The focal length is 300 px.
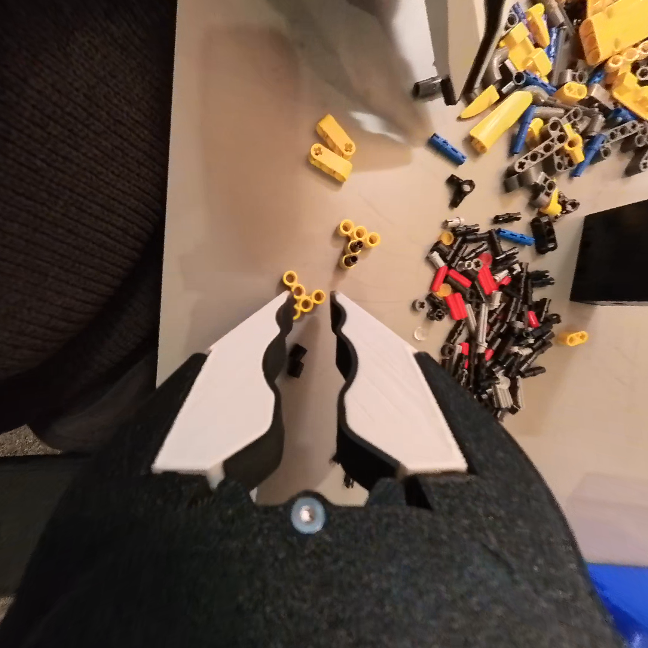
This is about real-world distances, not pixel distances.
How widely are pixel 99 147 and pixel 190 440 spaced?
145 millimetres

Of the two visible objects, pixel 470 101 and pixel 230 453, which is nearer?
pixel 230 453

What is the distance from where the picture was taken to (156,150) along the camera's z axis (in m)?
0.156

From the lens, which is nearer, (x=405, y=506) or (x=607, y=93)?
(x=405, y=506)

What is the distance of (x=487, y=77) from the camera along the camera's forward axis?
17.4 centimetres

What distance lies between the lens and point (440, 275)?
0.179 meters

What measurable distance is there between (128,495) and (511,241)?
223 mm

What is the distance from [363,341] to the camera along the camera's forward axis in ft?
0.334

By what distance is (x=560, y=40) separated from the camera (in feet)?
0.591

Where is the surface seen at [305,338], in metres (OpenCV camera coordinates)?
(-0.010, 0.009, 0.170)

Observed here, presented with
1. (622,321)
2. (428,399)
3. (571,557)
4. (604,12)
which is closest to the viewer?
(571,557)

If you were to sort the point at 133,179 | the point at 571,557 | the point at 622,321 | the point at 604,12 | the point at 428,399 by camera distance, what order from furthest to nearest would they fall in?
the point at 622,321
the point at 604,12
the point at 133,179
the point at 428,399
the point at 571,557

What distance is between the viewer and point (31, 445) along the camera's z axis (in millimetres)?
393

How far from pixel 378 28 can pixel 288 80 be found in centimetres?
5.8

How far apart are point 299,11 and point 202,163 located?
0.304ft

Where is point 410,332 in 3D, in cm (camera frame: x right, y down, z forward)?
(5.2, 0.5, 18.3)

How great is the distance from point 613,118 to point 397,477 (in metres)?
0.255

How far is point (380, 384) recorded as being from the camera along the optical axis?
0.085 m

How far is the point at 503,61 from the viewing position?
6.87 inches

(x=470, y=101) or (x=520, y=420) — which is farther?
(x=520, y=420)

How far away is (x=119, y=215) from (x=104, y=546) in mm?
151

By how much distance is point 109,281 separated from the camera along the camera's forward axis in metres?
0.157

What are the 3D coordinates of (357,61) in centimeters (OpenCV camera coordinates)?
(1.8, -14.0, 16.3)
